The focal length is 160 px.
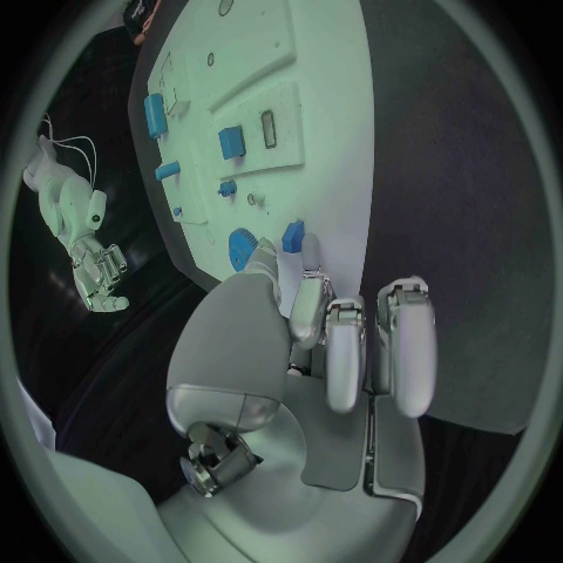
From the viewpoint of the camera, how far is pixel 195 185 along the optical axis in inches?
8.22

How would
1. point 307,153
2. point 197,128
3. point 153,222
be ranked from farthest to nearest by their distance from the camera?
point 153,222, point 197,128, point 307,153

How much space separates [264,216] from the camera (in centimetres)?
17.2

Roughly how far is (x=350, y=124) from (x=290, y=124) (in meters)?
0.045

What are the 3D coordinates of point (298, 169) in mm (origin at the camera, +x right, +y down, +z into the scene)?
(11, -76, 123)

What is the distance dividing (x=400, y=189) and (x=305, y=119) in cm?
8.0

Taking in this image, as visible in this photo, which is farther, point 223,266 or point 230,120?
point 223,266

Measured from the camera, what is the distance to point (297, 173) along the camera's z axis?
0.409 ft

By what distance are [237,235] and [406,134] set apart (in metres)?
0.192

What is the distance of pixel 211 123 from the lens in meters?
0.141

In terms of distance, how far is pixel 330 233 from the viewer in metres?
0.137

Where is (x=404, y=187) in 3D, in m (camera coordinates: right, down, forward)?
(0.081, -0.052, 0.085)

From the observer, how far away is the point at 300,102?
0.297ft

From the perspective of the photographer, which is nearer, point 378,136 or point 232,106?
point 378,136

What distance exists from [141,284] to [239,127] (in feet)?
3.933

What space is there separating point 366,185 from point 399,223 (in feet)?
0.110

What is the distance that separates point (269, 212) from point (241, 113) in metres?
0.087

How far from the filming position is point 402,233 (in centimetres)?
10.0

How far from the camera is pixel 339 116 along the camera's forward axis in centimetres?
8.4

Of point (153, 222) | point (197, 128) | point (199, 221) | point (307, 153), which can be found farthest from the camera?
point (153, 222)

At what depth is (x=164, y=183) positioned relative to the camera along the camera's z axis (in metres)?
0.253

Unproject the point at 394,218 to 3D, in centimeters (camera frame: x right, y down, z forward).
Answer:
(8.1, -3.7, 9.9)

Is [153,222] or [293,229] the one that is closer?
[293,229]
